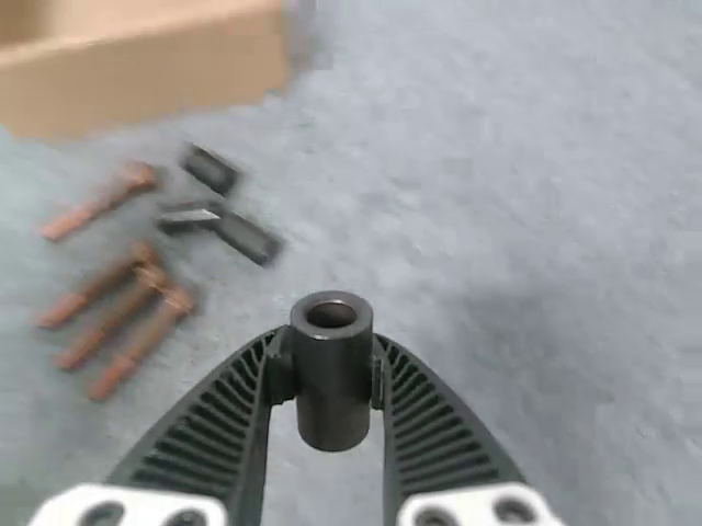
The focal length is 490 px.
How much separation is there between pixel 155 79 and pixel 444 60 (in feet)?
0.649

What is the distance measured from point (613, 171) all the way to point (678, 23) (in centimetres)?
15.7

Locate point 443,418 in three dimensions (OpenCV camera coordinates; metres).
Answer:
(0.016, 0.030, 0.096)

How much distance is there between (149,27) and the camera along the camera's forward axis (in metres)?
0.280

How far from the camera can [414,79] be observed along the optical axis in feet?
1.156

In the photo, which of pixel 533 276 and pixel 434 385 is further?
pixel 533 276

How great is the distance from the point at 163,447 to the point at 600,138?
32.8 cm

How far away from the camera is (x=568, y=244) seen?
295 mm

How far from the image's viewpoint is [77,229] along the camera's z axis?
0.306m

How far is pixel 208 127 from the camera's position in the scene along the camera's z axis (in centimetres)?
33.7

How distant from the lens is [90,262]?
0.297m

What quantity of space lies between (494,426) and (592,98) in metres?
0.235

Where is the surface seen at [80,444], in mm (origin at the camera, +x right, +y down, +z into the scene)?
(-144, 93, 254)

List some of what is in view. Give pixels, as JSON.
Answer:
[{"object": "held sleeve", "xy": [331, 330]}]

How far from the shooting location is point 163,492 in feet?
0.248

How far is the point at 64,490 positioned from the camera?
9.66 inches

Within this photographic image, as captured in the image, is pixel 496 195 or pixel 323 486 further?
pixel 496 195

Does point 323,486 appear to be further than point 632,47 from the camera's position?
No
